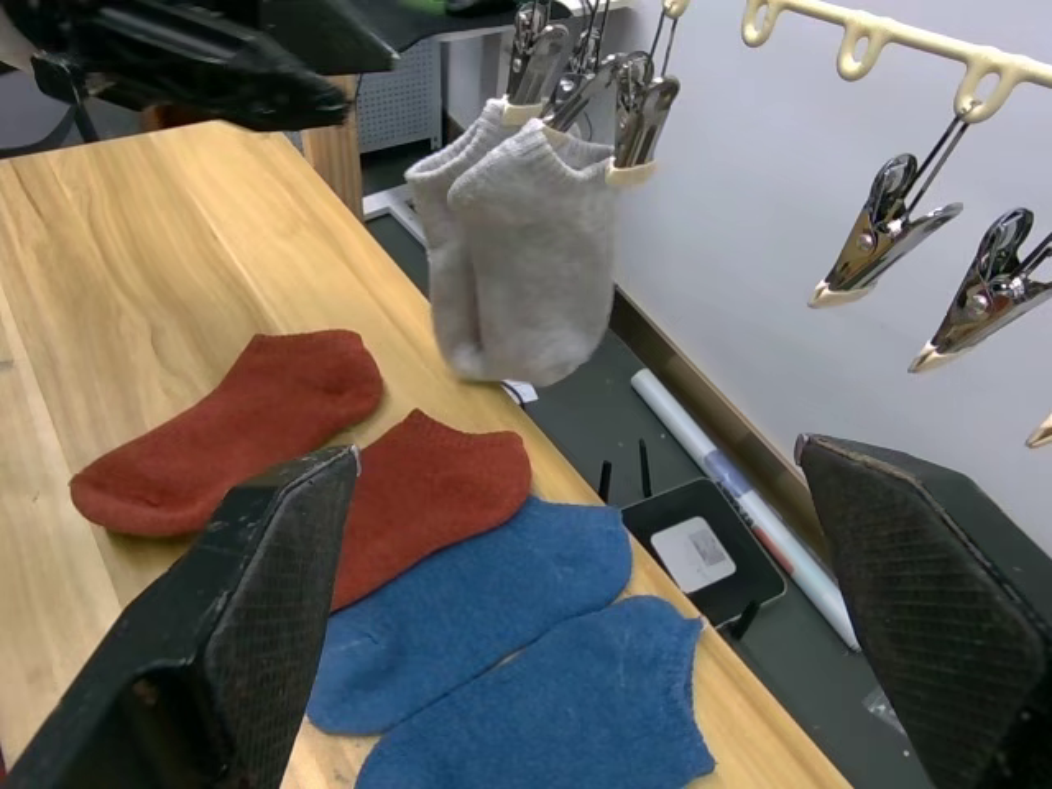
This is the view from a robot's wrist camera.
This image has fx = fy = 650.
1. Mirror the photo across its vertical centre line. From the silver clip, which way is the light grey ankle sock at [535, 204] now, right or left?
right
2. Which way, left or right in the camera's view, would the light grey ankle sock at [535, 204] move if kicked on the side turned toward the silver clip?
left
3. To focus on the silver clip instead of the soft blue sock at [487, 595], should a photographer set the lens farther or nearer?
nearer
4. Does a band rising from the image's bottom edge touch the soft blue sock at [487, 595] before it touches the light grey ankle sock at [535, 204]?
yes
